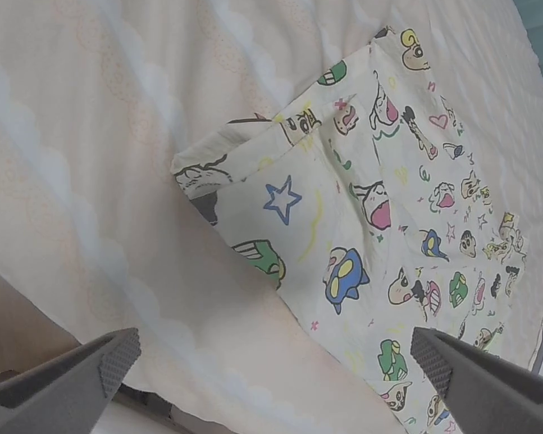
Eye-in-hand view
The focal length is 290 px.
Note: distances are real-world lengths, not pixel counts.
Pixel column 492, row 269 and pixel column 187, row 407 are 19 inches apart.
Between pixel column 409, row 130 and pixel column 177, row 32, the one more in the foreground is pixel column 177, row 32.
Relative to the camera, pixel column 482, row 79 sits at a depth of 15 inches.
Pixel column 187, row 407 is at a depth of 7 inches.
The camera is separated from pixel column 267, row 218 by 6 inches.
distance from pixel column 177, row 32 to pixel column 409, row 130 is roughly 8 inches
